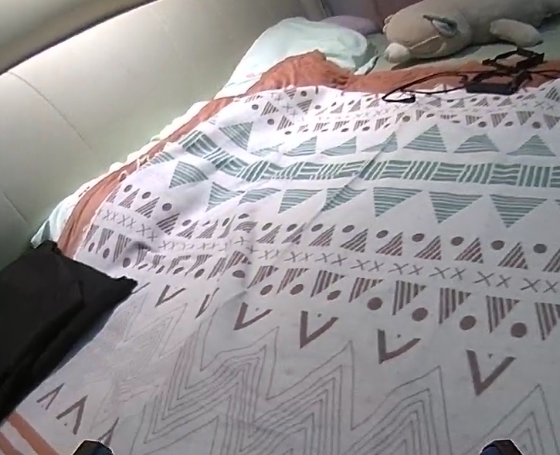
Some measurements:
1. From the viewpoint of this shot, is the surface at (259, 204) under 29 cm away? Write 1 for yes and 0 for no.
0
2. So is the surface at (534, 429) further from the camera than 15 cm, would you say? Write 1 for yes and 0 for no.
1
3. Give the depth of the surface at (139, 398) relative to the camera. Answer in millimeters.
The estimated depth of the surface at (139, 398) from the camera is 348 mm.
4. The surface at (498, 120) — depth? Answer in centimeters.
The surface at (498, 120) has a depth from the camera of 62.2 cm.
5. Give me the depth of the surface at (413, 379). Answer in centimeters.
Seen from the camera, the surface at (413, 379) lies at a depth of 27.7 cm.
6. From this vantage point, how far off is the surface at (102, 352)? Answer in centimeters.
The z-distance from the camera to the surface at (102, 352) is 43.7 cm.
